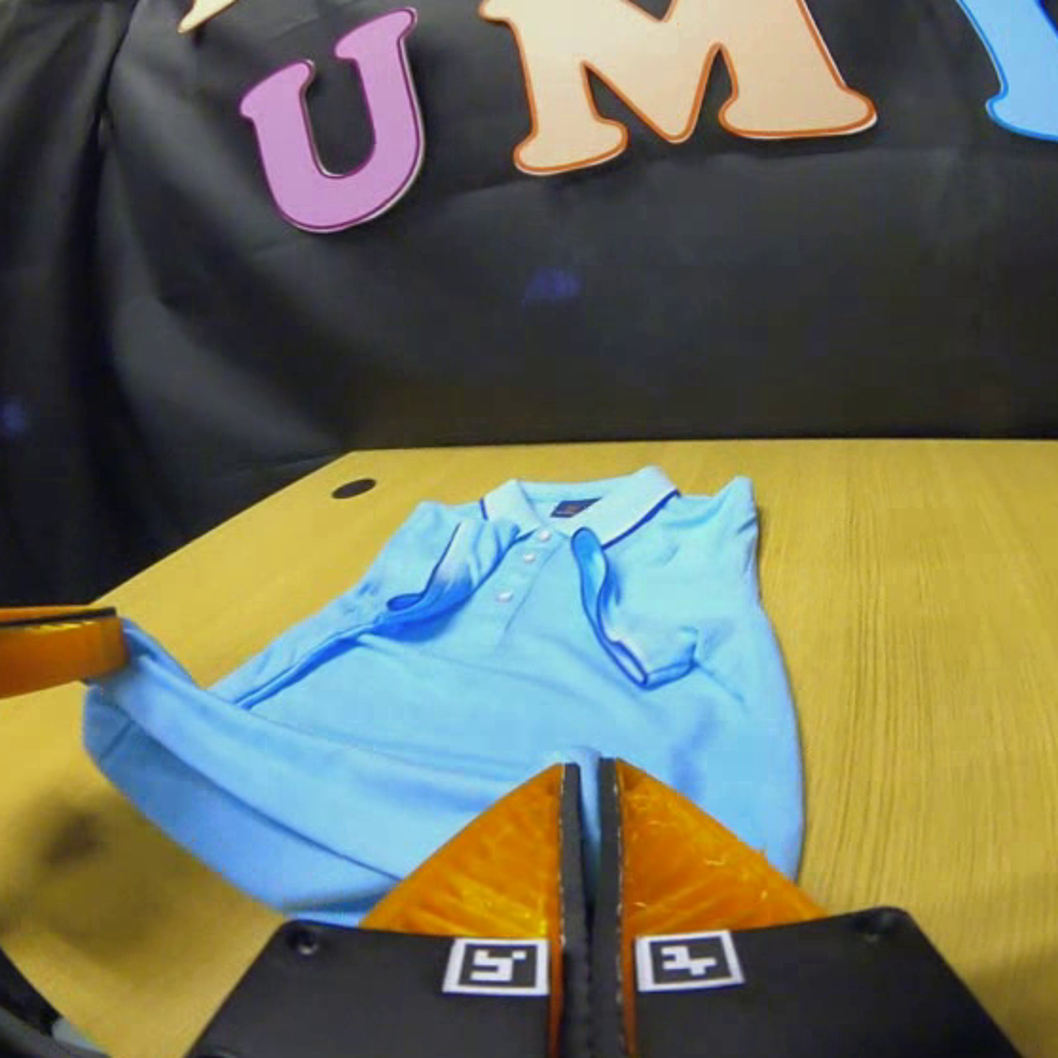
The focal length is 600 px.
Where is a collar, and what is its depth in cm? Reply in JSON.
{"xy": [624, 495], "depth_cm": 50.6}
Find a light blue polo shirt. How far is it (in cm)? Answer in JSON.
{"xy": [548, 632], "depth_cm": 35.4}
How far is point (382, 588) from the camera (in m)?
0.425
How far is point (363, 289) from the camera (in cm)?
64.8
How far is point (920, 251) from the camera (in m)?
0.457
